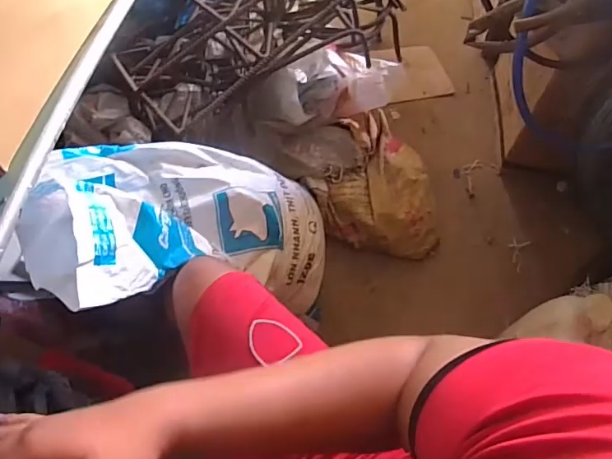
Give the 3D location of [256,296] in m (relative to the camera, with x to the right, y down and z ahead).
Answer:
(-0.063, 0.087, 0.655)

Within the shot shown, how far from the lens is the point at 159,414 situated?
322 mm

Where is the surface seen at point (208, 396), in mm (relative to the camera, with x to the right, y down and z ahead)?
(-66, 119, 339)

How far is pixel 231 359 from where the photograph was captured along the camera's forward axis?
1.979ft

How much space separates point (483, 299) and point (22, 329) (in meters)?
1.15

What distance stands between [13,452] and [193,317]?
37.4 cm

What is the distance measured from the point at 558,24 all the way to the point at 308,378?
85.2 centimetres

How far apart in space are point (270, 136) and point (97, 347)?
0.70 m

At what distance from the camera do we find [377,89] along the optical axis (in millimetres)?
1292

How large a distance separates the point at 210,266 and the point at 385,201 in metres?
0.67

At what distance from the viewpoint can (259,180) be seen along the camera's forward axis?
3.433ft

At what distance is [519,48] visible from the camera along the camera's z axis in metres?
0.86

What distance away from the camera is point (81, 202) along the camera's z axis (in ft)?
2.17

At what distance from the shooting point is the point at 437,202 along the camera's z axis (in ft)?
4.54

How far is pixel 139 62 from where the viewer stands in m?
1.15

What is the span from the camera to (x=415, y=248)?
1293 mm

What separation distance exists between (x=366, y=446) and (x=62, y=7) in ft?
2.43

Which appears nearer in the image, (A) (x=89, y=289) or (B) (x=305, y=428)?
(B) (x=305, y=428)

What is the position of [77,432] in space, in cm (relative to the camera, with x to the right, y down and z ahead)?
(-14.7, 14.0, 29.5)
